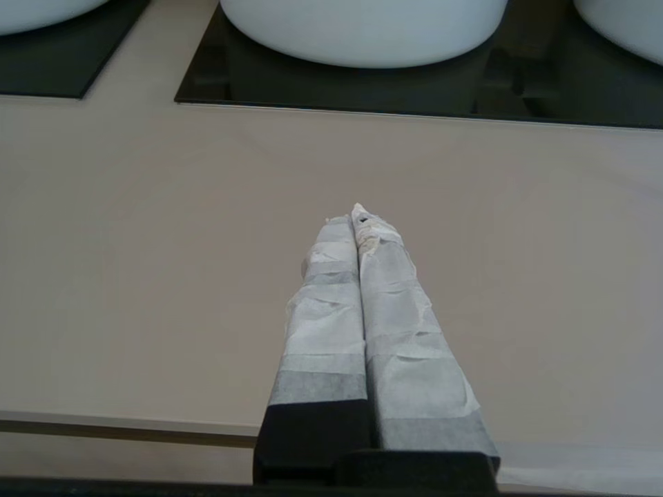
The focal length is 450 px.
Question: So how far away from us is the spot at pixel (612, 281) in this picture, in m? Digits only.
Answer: 0.278

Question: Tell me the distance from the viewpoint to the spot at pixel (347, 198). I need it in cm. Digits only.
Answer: 31.4

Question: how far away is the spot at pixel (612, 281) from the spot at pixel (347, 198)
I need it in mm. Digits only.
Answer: 176

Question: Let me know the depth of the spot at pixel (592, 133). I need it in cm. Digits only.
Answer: 36.6

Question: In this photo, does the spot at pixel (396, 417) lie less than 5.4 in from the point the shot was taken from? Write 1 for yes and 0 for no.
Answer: 1

